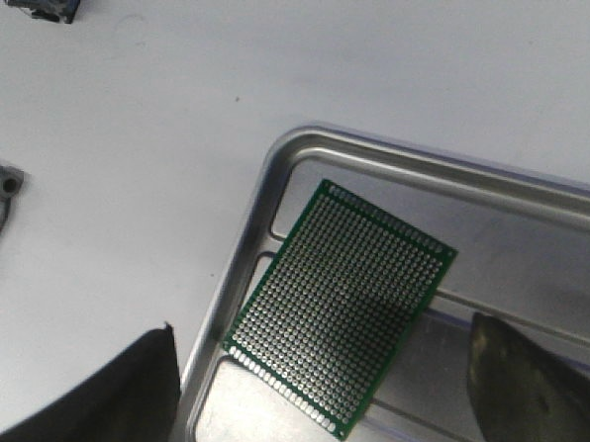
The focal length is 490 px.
axial distance tip to the tray located at (x=544, y=262) - 5.9 cm
the tray located at (x=544, y=262) horizontal side vs hand - Right
